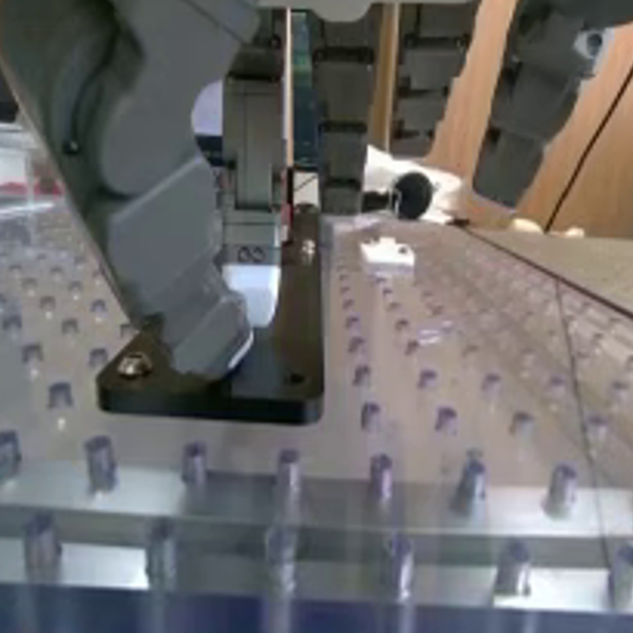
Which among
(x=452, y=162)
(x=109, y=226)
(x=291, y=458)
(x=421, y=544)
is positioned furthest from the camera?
(x=452, y=162)

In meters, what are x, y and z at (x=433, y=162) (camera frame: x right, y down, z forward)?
(0.739, -0.732, 2.641)

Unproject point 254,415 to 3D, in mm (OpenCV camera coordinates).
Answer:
(-18, 22, 126)

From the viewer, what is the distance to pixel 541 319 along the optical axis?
0.230 metres

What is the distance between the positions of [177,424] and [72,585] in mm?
47

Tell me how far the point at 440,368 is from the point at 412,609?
95mm

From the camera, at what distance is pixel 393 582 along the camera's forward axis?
85 mm

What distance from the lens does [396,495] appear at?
104 mm

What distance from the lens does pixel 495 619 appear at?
0.268ft

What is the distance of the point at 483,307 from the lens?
0.241 m

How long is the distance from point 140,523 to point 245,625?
0.097ft

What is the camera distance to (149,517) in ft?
0.309

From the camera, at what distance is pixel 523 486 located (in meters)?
0.109

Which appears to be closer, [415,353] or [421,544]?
[421,544]

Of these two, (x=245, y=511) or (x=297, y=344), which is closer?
(x=245, y=511)

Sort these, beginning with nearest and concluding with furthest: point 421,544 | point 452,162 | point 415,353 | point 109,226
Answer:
point 109,226 < point 421,544 < point 415,353 < point 452,162

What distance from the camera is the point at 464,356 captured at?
0.590 ft

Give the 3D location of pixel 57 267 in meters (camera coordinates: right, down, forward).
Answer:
(-0.161, -0.023, 0.263)

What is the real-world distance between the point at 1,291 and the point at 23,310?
0.033 metres

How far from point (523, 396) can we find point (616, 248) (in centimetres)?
44.3

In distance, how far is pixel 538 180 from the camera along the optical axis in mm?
2773

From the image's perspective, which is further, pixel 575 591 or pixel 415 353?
pixel 415 353

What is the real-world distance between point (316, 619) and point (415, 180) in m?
1.121
